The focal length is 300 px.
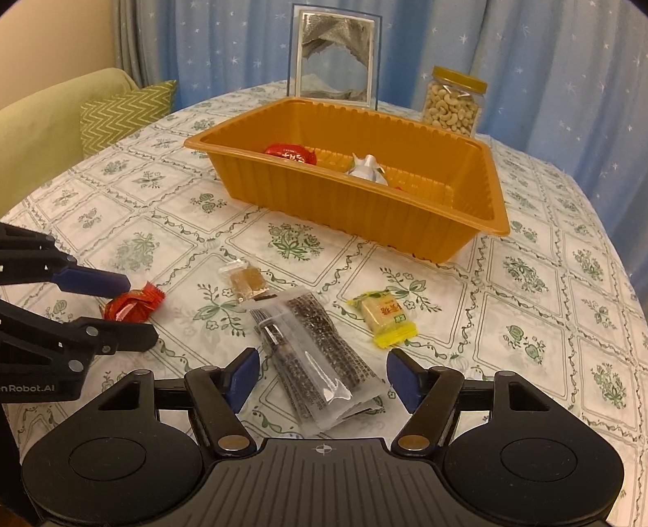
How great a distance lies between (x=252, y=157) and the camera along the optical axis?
214 millimetres

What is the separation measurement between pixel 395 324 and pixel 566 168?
724 millimetres

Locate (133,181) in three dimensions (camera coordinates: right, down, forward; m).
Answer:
(-0.224, -0.100, 0.303)

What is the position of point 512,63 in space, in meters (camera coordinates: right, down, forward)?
(0.465, -0.505, 0.532)

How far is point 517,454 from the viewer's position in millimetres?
45

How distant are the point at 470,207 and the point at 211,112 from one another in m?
0.470

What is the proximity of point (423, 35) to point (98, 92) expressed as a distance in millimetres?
1172

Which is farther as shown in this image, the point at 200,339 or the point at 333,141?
the point at 333,141

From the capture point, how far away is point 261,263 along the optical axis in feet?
0.730

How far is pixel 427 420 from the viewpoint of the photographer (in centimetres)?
6.3

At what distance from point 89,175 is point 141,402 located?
1.345ft

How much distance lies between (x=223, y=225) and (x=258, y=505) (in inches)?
9.39

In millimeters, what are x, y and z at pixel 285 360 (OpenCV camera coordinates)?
(-19, 47, 142)

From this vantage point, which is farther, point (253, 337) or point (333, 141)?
point (333, 141)

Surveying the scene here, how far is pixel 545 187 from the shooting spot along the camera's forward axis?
421 millimetres

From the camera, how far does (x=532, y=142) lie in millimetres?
591

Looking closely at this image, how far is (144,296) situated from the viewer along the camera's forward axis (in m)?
0.164

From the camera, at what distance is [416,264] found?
9.36 inches

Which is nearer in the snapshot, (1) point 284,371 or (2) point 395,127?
(1) point 284,371

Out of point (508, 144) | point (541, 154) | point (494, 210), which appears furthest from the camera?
point (508, 144)

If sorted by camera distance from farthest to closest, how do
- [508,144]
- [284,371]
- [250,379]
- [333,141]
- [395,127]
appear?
[508,144] > [333,141] > [395,127] > [284,371] > [250,379]

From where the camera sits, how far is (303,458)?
0.166ft

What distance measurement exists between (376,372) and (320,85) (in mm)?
503
